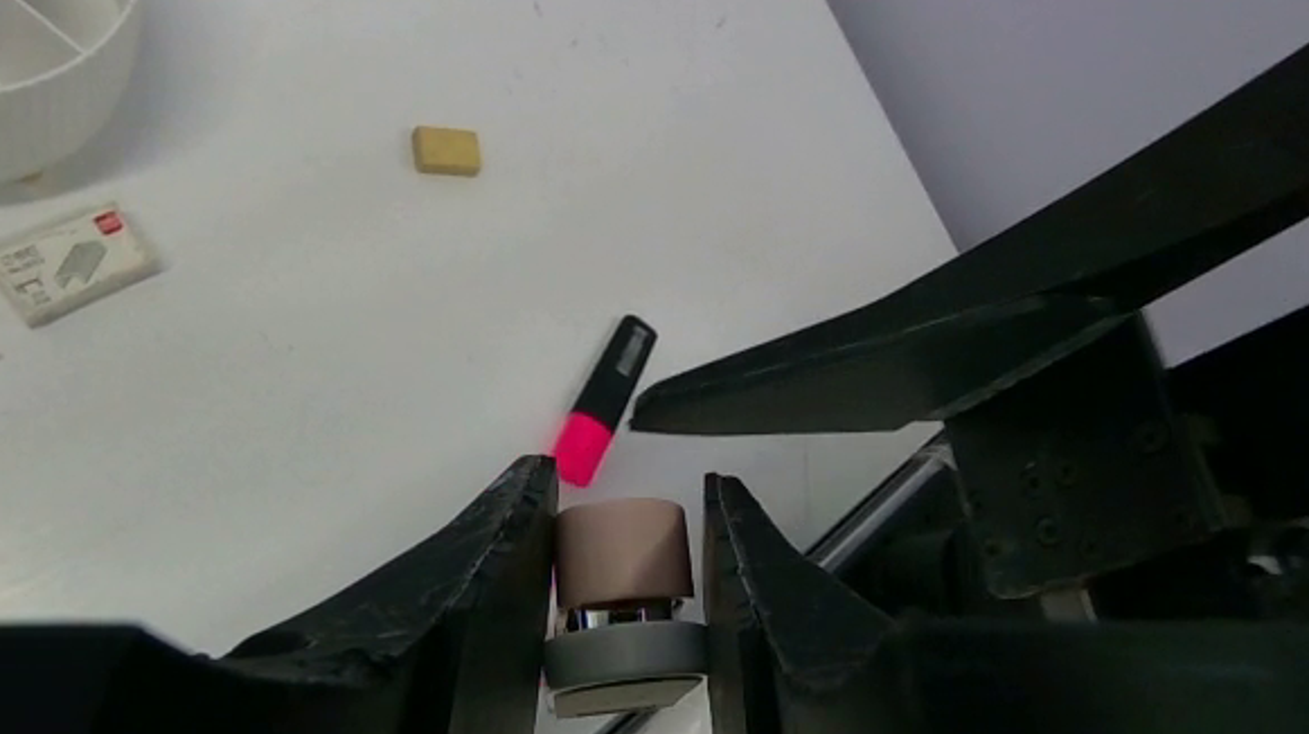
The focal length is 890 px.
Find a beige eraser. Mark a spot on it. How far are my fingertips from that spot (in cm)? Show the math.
Where the fingertips would meet: pixel (628, 488), depth ~ 14.9 cm
Beige eraser: pixel (442, 149), depth ~ 46.5 cm
Forward = object depth - fingertip depth = 46.5 - 14.9 = 31.6 cm
Right of the fingertips ~ -11.1 cm
Down from the fingertips ~ -14.3 cm
Total distance = sqrt(forward**2 + right**2 + down**2) = sqrt(31.6**2 + (-11.1)**2 + (-14.3)**2) = 36.4 cm
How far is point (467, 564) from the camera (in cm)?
9.7
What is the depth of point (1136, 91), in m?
0.61
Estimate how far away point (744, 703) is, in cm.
3.2
